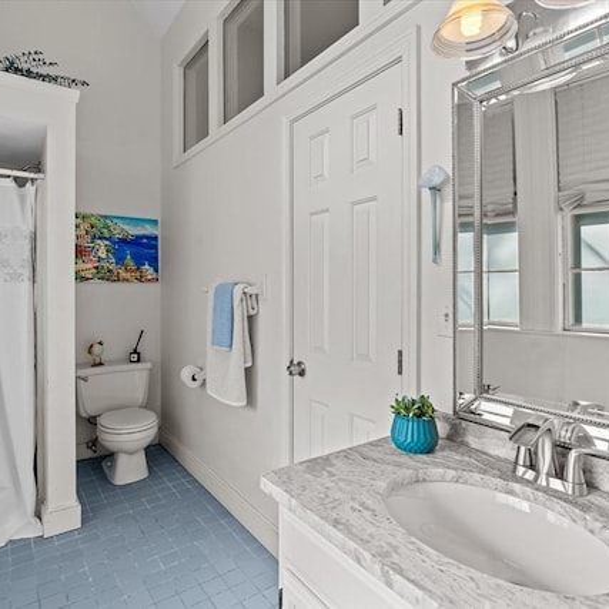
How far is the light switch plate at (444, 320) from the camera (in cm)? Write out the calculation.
Edge pixels: (445, 304), (445, 336)
True size: about 9.7 cm
Apparent size = 336 - 304 = 32 px
Focal length: about 440 px
Distance = focal length * true size / apparent size = 440 * 9.7 / 32 = 133.4 cm
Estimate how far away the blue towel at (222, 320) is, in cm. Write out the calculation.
Edge pixels: (225, 282), (221, 349)
True size: about 35.5 cm
Apparent size = sqrt((225 - 221)^2 + (349 - 282)^2) = 67 px
Distance = focal length * true size / apparent size = 440 * 35.5 / 67 = 233.1 cm
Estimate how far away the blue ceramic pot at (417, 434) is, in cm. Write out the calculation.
Edge pixels: (390, 434), (438, 434)
True size: about 12.8 cm
Apparent size = 438 - 390 = 48 px
Distance = focal length * true size / apparent size = 440 * 12.8 / 48 = 117.3 cm
